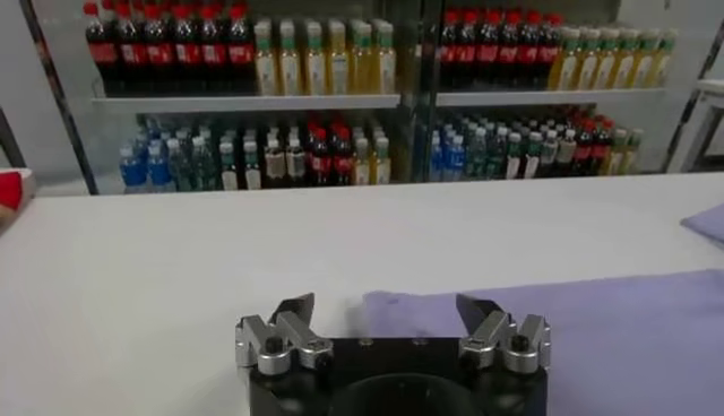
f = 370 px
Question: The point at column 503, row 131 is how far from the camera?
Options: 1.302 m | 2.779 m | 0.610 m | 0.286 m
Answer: 1.302 m

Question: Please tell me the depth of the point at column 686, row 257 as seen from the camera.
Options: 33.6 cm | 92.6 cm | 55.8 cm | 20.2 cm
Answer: 33.6 cm

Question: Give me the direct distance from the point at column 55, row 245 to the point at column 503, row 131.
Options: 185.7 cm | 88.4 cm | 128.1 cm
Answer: 128.1 cm

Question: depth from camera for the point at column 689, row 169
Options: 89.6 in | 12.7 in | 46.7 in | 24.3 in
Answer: 89.6 in

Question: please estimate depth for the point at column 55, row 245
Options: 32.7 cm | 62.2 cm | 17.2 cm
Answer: 32.7 cm

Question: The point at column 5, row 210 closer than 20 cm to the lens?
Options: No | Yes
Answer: No

